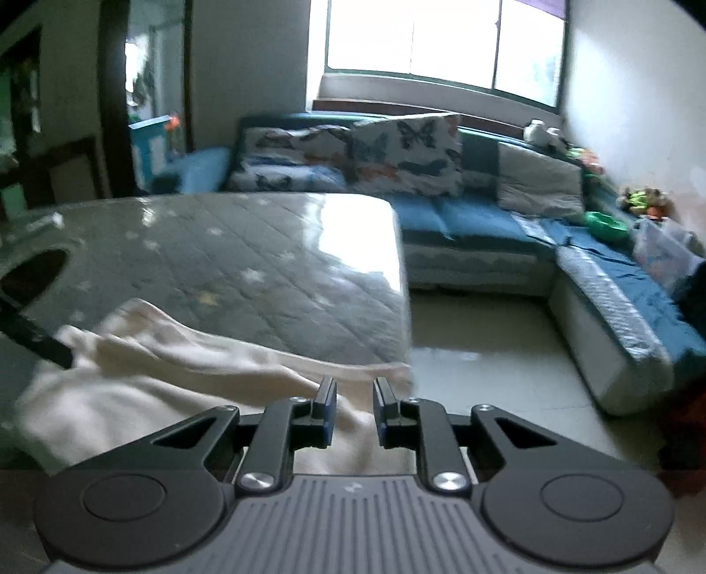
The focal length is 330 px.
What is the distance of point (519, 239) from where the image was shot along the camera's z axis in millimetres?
1294

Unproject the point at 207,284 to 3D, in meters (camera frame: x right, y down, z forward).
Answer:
(-0.161, -0.023, 0.338)

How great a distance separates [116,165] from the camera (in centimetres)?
196.4

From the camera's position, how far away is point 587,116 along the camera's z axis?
5.552ft

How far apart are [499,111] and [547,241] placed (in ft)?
4.825

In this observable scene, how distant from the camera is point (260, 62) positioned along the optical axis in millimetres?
1525

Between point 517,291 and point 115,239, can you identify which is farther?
point 517,291

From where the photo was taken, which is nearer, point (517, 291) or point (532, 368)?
point (532, 368)

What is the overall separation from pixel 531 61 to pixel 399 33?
44.07 inches

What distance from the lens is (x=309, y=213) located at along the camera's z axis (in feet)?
1.649

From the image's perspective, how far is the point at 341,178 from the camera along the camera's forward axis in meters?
1.635

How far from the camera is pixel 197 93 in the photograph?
161.5 cm

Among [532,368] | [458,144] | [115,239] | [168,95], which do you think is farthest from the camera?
[168,95]

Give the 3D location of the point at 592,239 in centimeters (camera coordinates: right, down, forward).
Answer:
(123.6, -33.9, 134.4)

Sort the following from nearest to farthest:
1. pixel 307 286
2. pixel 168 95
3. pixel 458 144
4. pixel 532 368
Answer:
pixel 307 286
pixel 532 368
pixel 458 144
pixel 168 95

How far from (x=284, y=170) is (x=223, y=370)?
1.554 metres

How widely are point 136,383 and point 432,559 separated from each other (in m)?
0.224

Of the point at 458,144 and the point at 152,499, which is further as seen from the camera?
the point at 458,144

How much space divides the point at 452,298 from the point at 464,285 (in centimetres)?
9.3

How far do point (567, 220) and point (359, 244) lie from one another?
166.3 centimetres

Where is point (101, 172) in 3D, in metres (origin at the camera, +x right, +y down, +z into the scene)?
(-1.999, -1.055, 1.883)

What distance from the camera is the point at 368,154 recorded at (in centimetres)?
164.1

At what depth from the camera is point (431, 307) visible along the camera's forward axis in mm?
1422
